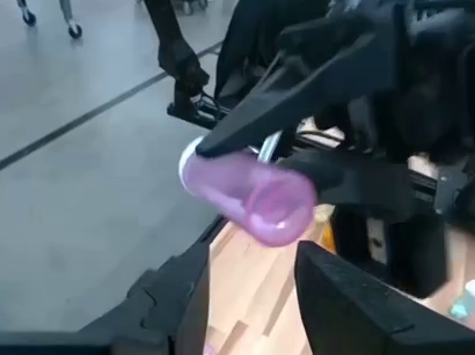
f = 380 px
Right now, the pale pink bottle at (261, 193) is 0.02m from the gripper tips.
